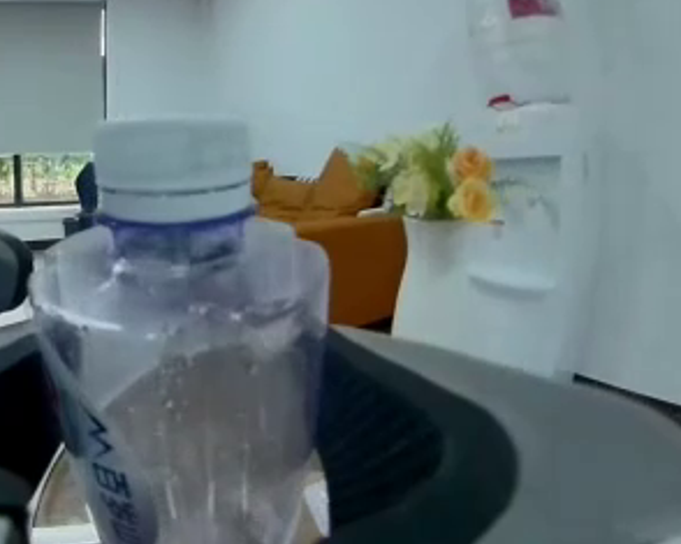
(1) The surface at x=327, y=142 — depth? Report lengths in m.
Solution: 1.905
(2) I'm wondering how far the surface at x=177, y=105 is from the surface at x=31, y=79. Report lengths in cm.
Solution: 154.8
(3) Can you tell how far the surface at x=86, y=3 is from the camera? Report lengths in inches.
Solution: 82.6
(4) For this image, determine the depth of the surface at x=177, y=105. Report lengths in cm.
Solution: 293.5
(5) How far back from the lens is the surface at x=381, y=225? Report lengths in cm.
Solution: 137.8
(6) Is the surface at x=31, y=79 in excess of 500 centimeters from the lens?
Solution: no
